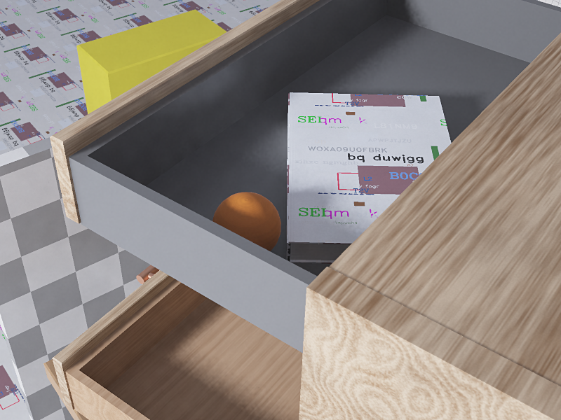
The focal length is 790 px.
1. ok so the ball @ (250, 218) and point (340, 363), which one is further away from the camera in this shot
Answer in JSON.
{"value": "ball @ (250, 218)"}
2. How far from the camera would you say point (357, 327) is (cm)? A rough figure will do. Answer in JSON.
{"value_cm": 36}
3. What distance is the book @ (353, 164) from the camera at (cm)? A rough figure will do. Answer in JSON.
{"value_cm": 55}
